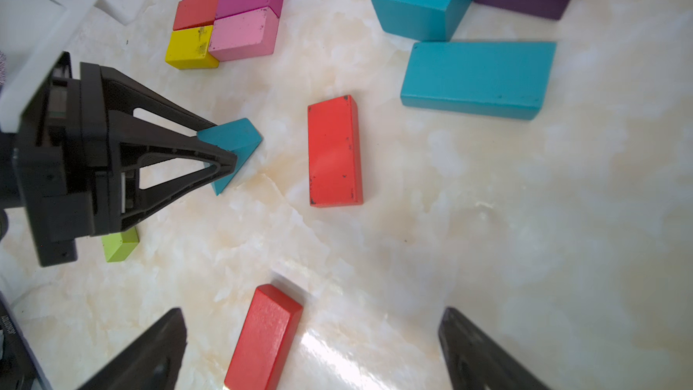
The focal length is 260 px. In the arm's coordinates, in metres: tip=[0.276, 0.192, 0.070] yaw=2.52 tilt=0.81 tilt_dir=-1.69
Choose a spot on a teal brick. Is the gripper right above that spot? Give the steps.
Teal brick: at (481, 78)
Where the gripper would land: (362, 297)
Gap right in the image ≈ 0.068 m
Gap up in the image ≈ 0.101 m
Image right, in the arm's axes = (cos(yaw), sin(yaw)) = (cos(2.52), sin(2.52)) = (-0.813, 0.582)
Image up, in the arm's axes = (-sin(yaw), cos(yaw)) = (-0.582, -0.813)
Move = gap right * image right + gap up * image up = 0.068 * (-0.813, 0.582) + 0.101 * (-0.582, -0.813) = (-0.114, -0.043) m
Goal = tip + move = (0.276, 0.192) + (-0.114, -0.043) = (0.162, 0.149) m
Length of the move = sqrt((-0.114)^2 + (-0.043)^2) = 0.122 m
Lined up (within 0.02 m)? 0.122 >= 0.02, so no
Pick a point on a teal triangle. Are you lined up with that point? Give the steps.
Teal triangle: at (236, 136)
Where the gripper would land: (362, 297)
Gap right in the image ≈ -0.087 m
Gap up in the image ≈ 0.100 m
Image right, in the arm's axes = (cos(yaw), sin(yaw)) = (cos(2.52), sin(2.52)) = (-0.813, 0.582)
Image up, in the arm's axes = (-sin(yaw), cos(yaw)) = (-0.582, -0.813)
Move = gap right * image right + gap up * image up = -0.087 * (-0.813, 0.582) + 0.100 * (-0.582, -0.813) = (0.013, -0.132) m
Goal = tip + move = (0.276, 0.192) + (0.013, -0.132) = (0.289, 0.060) m
Length of the move = sqrt(0.013^2 + (-0.132)^2) = 0.133 m
Lined up (within 0.02 m)? 0.133 >= 0.02, so no
